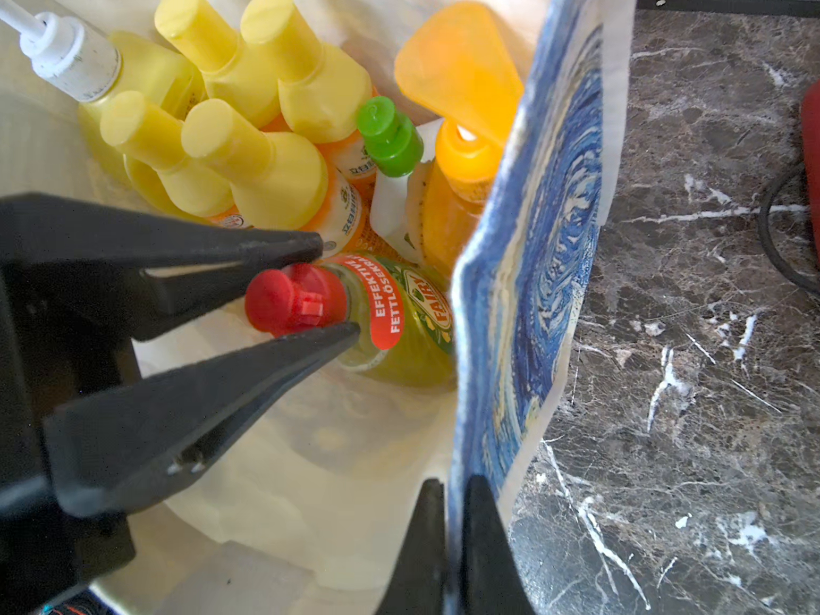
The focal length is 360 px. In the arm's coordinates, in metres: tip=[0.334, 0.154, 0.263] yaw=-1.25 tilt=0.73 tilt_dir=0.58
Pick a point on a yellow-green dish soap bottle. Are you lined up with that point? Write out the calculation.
Yellow-green dish soap bottle: pixel (415, 319)
Going straight down, the gripper lands at: (516, 419)
Gap right in the image ≈ -0.036 m
Gap up in the image ≈ 0.057 m
Image right, in the arm's axes = (cos(yaw), sin(yaw)) = (cos(-1.25), sin(-1.25)) = (0.315, -0.949)
Image up, in the arm's axes = (-sin(yaw), cos(yaw)) = (0.949, 0.315)
Move = gap right × image right + gap up × image up = -0.036 × (0.315, -0.949) + 0.057 × (0.949, 0.315) = (0.043, 0.052) m
Goal = tip + move = (0.334, 0.154) + (0.043, 0.052) = (0.377, 0.206) m
Distance to move = √(0.043² + 0.052²) = 0.067 m
Lined up (within 0.02 m)? 0.067 ≥ 0.02, so no
